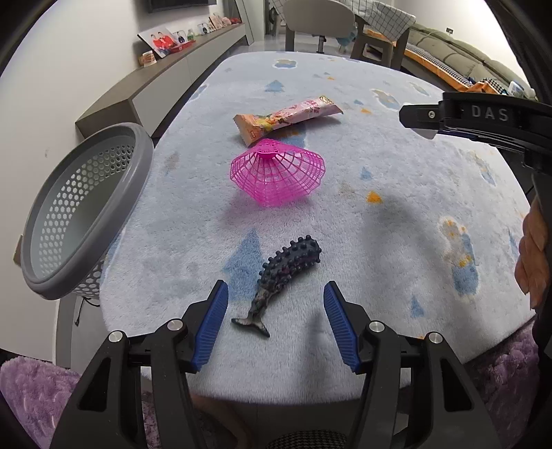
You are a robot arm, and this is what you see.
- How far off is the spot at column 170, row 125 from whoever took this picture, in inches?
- 9.3 inches
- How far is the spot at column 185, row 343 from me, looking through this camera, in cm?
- 6.7 centimeters
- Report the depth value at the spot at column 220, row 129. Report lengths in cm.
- 22.6 centimeters
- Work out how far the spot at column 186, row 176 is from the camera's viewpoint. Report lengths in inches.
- 7.4 inches
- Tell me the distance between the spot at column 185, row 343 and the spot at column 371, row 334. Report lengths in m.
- 0.072 meters
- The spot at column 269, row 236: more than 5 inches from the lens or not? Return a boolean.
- true
